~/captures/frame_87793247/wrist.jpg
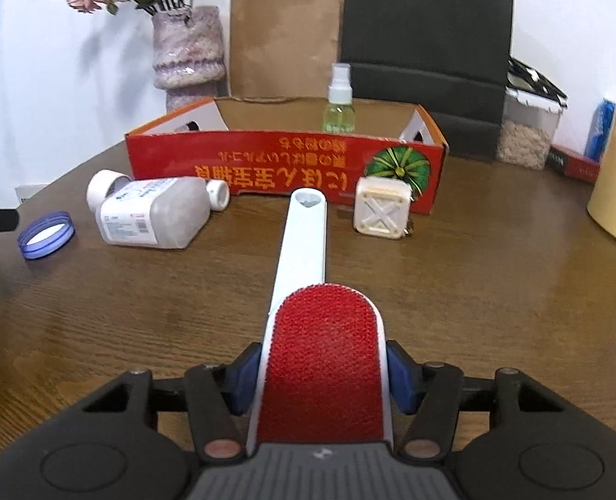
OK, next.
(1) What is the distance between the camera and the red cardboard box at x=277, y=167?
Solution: 12.5 inches
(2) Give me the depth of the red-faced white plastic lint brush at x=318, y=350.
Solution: 4.6 inches
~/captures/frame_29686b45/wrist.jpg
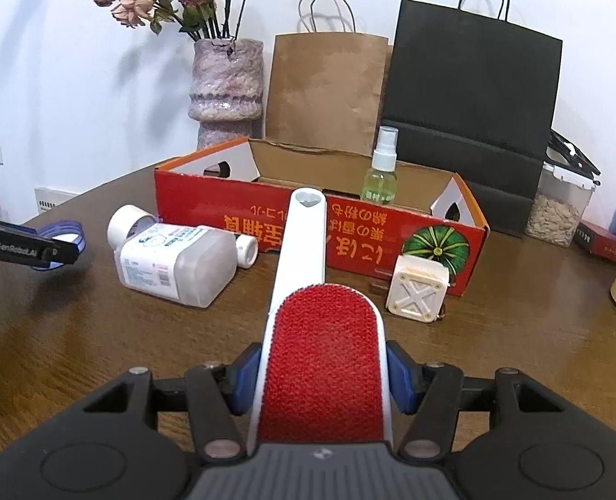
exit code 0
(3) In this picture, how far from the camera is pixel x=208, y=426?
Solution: 2.4 inches
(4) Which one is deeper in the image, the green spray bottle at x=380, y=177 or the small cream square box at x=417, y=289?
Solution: the green spray bottle
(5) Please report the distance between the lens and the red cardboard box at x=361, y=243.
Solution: 11.8 inches
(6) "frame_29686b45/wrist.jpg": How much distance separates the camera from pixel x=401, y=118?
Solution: 18.2 inches
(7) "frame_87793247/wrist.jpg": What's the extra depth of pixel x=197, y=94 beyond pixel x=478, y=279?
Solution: 12.4 inches
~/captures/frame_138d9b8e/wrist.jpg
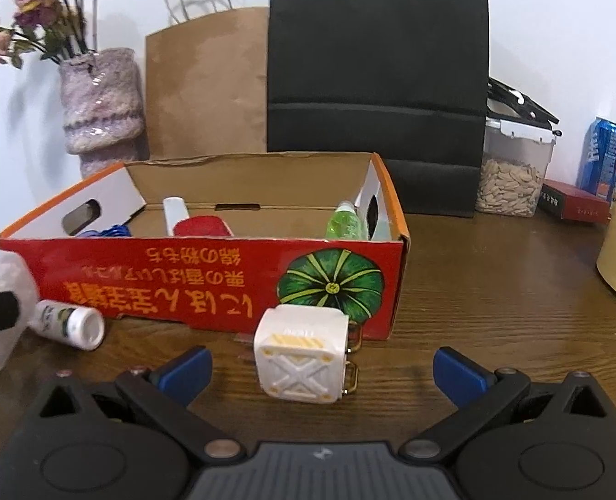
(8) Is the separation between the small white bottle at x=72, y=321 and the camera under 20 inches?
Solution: yes
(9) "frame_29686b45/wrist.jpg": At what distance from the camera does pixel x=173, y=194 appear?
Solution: 13.2 inches
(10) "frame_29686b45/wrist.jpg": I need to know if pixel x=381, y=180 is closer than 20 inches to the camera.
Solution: yes
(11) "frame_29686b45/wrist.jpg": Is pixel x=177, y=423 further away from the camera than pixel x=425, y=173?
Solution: no
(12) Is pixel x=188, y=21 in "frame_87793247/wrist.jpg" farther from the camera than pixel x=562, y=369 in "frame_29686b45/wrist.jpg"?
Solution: yes
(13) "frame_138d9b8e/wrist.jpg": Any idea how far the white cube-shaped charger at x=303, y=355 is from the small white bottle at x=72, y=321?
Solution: 6.3 inches
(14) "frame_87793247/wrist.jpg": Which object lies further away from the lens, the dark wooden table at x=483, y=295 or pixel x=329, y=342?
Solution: the dark wooden table at x=483, y=295
